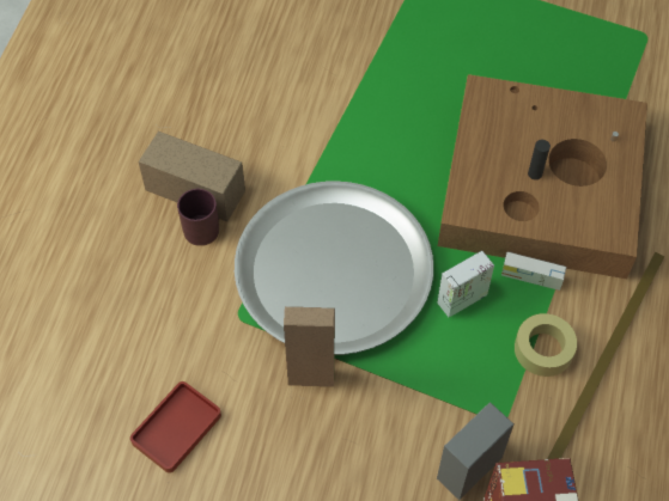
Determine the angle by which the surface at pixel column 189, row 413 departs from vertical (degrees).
90

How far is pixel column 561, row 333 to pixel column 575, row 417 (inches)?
3

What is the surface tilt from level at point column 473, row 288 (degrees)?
90

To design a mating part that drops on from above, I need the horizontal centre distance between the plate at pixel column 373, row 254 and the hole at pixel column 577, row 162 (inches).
10

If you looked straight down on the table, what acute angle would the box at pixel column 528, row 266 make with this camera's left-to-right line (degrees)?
17

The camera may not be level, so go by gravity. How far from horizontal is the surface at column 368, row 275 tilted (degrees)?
0

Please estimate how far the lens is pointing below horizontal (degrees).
59

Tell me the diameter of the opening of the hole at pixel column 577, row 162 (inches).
2

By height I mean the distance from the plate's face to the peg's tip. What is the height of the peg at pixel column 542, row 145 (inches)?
2

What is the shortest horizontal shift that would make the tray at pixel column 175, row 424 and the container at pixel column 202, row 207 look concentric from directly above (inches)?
8

